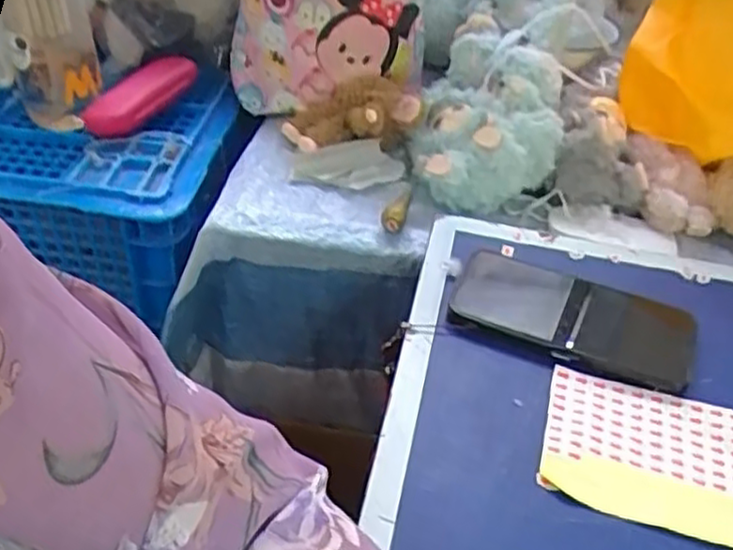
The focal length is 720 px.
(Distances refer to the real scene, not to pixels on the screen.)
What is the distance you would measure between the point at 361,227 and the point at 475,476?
0.866ft

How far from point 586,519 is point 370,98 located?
42.2 cm

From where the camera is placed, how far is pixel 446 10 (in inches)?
31.63

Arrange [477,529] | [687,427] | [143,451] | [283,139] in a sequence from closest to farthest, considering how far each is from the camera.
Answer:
[143,451] < [477,529] < [687,427] < [283,139]

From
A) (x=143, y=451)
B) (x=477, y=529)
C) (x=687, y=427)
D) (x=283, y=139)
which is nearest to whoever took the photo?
(x=143, y=451)

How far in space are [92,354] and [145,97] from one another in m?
0.519

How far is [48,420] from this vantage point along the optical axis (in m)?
0.251

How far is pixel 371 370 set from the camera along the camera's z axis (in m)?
0.686

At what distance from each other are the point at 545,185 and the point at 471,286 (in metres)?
0.183

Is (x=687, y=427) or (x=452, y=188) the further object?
(x=452, y=188)

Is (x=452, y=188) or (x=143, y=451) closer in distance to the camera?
(x=143, y=451)

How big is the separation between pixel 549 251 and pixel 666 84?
0.610 feet

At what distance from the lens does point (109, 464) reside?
269 millimetres

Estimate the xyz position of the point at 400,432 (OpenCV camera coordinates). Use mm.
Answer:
(21, 95, 437)

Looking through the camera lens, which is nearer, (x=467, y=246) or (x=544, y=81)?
(x=467, y=246)

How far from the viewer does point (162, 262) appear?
25.49 inches

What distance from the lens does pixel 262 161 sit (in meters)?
0.673

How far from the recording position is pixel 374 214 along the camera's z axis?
0.632m

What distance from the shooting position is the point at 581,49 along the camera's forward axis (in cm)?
77.1

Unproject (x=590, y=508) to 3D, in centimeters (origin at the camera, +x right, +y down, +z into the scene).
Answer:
(12.8, 13.3, 41.0)

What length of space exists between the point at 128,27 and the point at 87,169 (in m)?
0.188

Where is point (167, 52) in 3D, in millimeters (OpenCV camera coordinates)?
(-206, -230, 745)

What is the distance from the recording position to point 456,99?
696 mm
